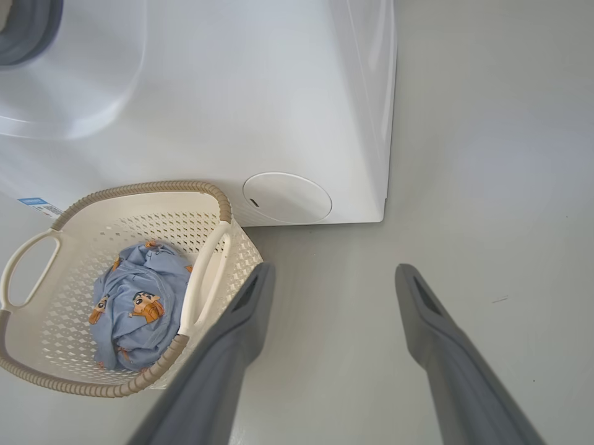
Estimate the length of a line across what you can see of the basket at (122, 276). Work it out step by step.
Physical size ≈ 24.0 cm
Opposite edges: (39, 385), (196, 181)
Size in the image = √((196 − 39)² + (385 − 181)²) = 257 px
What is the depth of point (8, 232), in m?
0.666
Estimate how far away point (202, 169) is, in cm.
33.2
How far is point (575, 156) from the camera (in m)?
0.364
